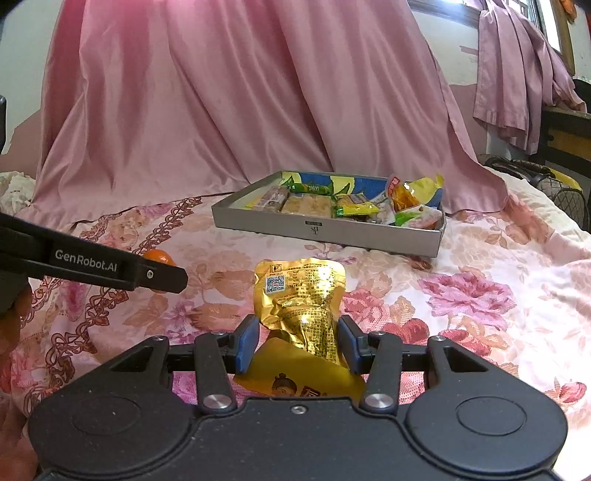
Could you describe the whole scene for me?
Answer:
A black gripper with blue pads is in front of a bed covered in pink floral fabric, with a shiny gold and yellow packet between its jaws. Behind it, a shallow grey box holds several colourful packets, and pink curtains hang in the background. On the left, part of a hand can be seen beside a black device marked GenrobotAI.
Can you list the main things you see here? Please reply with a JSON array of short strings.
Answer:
["black gripper with blue pads", "shiny gold and yellow packet", "grey shallow box", "assorted packets in the box", "floral bedding", "pink curtains", "black bar-shaped device marked GenrobotAI", "small orange object"]
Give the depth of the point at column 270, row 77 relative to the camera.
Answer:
54.7 cm
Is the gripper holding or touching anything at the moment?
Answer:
A shiny gold and yellow packet is between the gripper's blue-padded jaws.
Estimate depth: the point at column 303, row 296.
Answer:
14.8 cm
